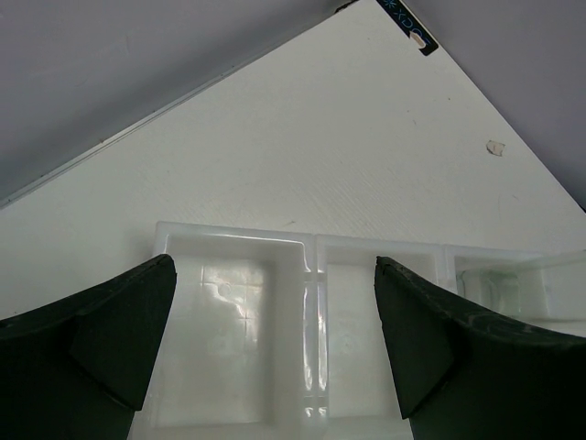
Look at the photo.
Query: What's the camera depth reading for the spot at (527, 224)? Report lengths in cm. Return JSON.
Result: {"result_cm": 45.7}
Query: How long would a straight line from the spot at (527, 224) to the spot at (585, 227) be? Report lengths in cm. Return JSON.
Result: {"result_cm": 10.1}
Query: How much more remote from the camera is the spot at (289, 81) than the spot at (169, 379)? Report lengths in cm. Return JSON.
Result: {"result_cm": 11.6}
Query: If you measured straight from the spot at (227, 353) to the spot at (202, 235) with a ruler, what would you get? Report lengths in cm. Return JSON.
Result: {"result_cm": 11.7}
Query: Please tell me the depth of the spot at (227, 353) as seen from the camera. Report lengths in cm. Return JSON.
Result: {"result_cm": 31.5}
